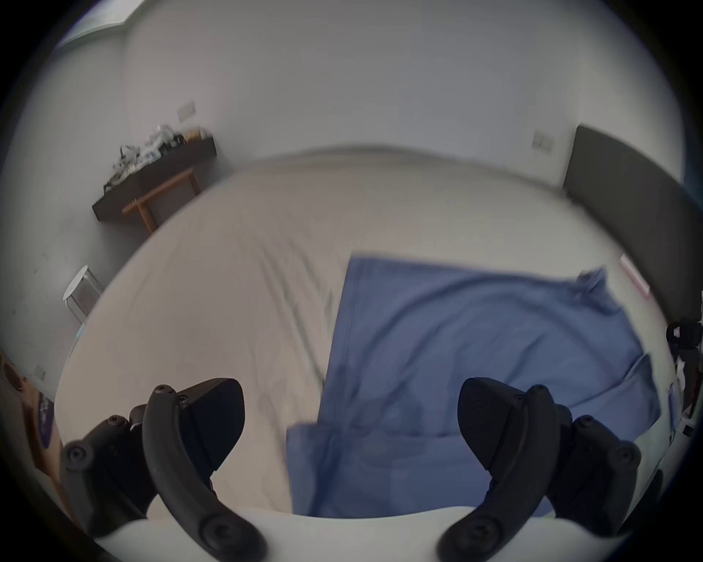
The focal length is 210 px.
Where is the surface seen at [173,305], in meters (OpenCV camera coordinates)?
(-0.316, 0.042, 0.279)

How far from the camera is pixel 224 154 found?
101.1 centimetres

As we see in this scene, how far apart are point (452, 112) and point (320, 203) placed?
3.023 feet

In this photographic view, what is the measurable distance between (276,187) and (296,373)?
0.604m

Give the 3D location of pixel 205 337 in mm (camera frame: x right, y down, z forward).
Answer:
(-206, 78, 239)

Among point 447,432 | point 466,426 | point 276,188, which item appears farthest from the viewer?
point 276,188

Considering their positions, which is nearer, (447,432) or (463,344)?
(447,432)

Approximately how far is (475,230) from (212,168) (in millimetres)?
1548

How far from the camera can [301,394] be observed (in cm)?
19.4

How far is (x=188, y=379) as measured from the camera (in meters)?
0.193

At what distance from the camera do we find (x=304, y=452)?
0.492 feet

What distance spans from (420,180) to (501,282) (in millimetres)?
465

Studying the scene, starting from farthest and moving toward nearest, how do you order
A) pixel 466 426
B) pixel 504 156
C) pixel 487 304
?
1. pixel 504 156
2. pixel 487 304
3. pixel 466 426

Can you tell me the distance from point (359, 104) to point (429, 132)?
15.25 inches

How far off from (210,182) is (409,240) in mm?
1502

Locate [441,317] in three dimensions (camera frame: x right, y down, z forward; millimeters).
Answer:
(117, 47, 253)

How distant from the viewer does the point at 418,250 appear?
35.2 centimetres

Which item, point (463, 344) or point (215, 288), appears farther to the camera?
point (215, 288)

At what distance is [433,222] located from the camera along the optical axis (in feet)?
1.370

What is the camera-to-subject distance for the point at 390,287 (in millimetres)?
293

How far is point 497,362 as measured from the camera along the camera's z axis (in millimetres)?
200

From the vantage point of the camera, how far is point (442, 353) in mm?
219

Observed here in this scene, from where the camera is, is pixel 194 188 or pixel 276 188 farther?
pixel 194 188
